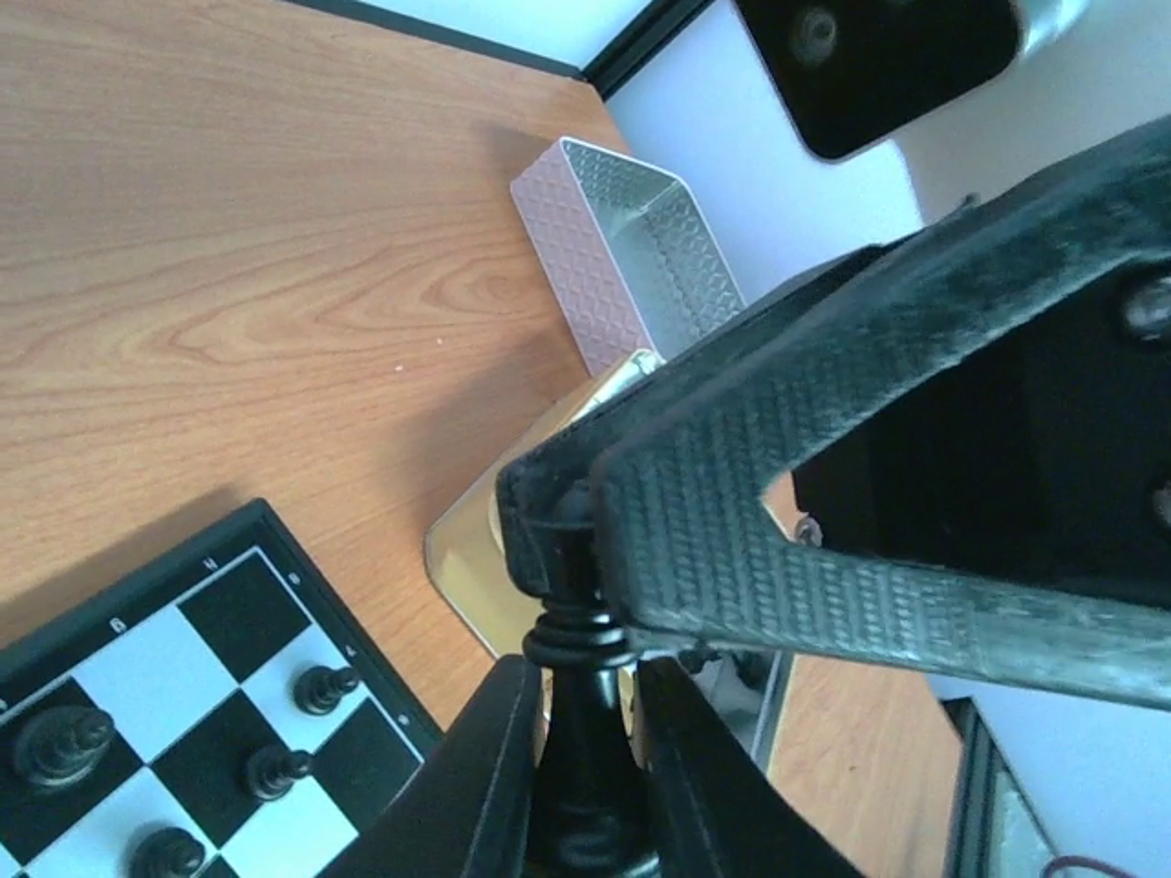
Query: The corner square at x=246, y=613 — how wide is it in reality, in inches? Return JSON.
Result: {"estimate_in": 1.1}
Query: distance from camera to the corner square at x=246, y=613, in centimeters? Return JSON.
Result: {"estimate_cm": 22.9}
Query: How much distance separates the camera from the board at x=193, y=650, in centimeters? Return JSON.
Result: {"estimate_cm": 21.4}
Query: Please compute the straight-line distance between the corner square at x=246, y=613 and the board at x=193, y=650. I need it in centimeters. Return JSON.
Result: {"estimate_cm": 1.9}
